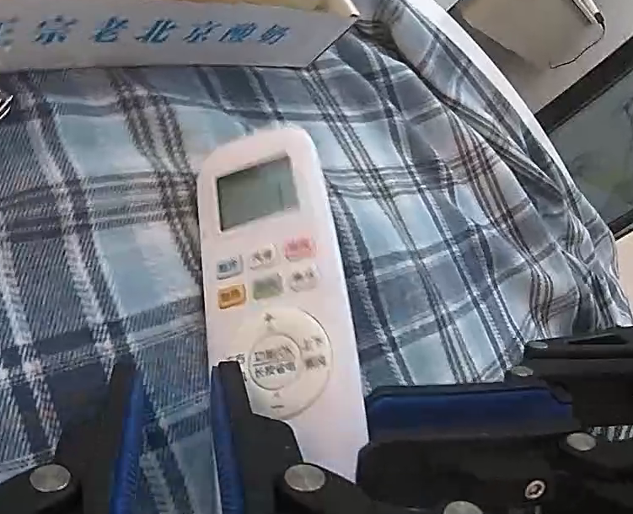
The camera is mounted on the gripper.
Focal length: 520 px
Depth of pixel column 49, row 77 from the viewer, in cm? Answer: Its depth is about 14.4 centimeters.
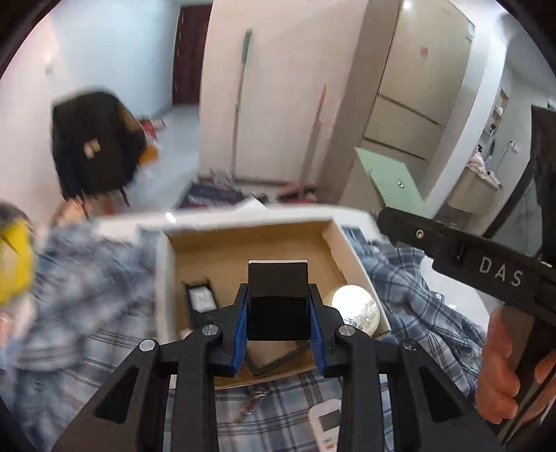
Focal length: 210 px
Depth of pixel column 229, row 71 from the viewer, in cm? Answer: Its depth is about 101.8 centimeters.
